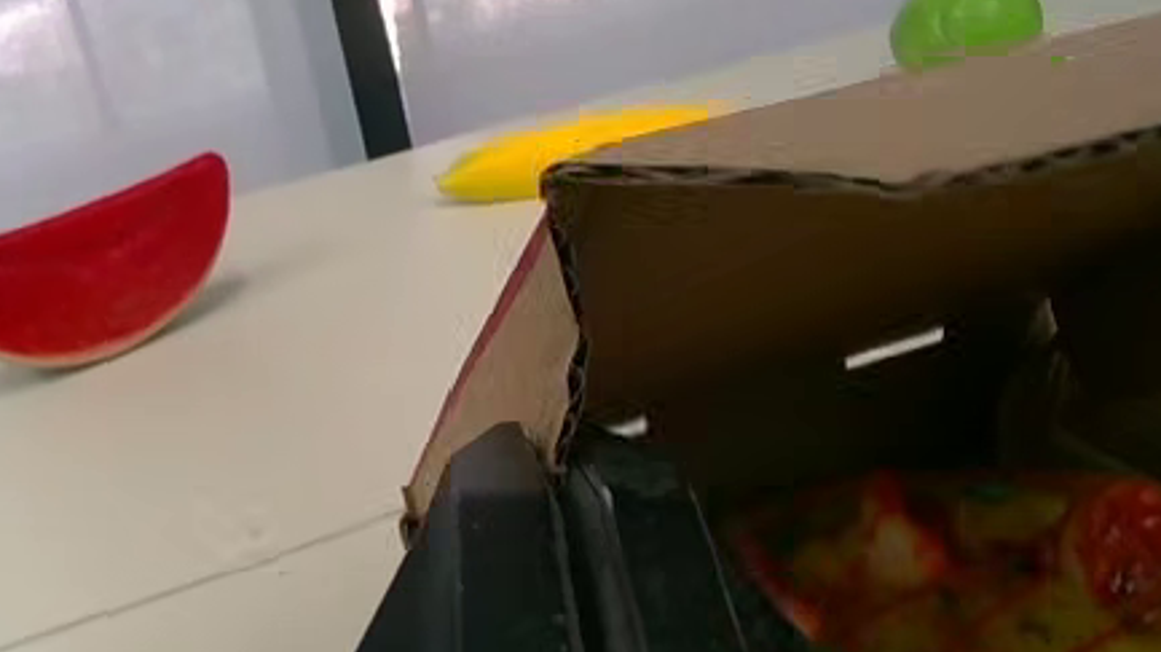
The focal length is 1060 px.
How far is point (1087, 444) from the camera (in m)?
0.243
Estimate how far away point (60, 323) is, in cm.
43.1
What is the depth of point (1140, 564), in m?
0.213
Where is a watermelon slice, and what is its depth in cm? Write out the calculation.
Position in the image: (60, 291)
Edge pixels: (62, 213), (114, 354)
Size in pixels = √((114 − 62)² + (354 − 213)²) = 150 px
Actual size ≈ 6.1 cm
Depth = focal length × actual size / size in pixels = 1060 × 6.1 / 150 = 43.1 cm
